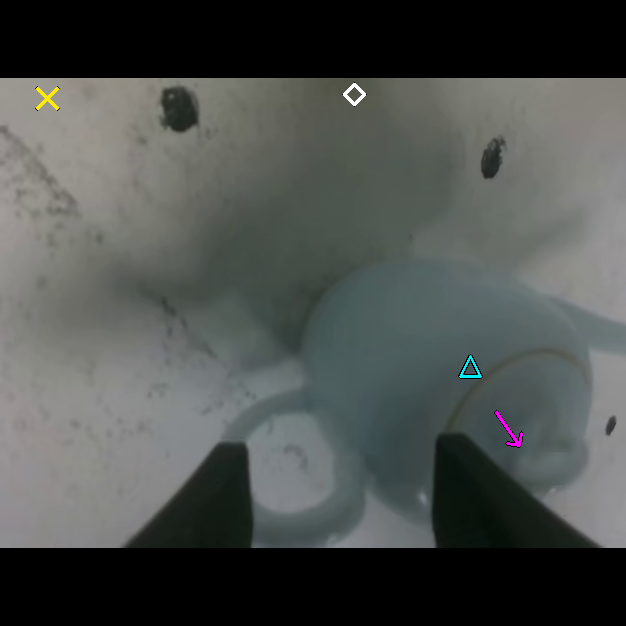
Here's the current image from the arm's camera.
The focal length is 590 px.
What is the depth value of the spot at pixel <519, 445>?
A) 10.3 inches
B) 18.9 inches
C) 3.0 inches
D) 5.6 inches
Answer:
D)
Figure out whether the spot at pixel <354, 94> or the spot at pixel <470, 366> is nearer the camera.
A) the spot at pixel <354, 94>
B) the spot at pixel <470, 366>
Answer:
B)
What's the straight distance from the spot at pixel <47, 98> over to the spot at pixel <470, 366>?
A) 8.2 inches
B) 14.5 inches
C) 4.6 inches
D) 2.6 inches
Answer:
C)
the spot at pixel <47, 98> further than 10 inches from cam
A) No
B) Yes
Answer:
A)
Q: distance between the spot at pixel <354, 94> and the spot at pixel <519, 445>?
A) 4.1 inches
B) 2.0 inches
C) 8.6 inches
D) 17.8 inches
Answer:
A)
